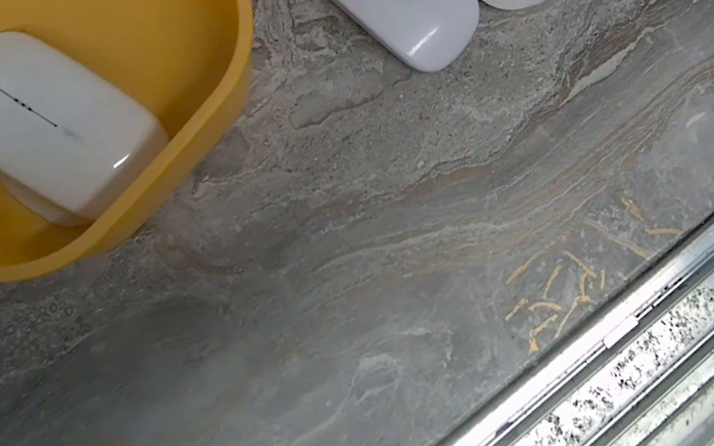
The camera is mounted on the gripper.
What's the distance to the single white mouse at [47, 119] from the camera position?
~0.299 meters.
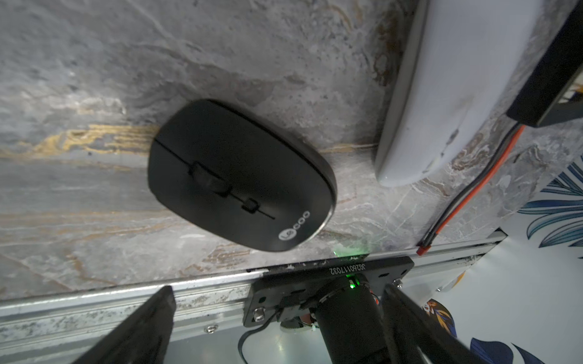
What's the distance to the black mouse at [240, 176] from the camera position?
~0.088 meters.
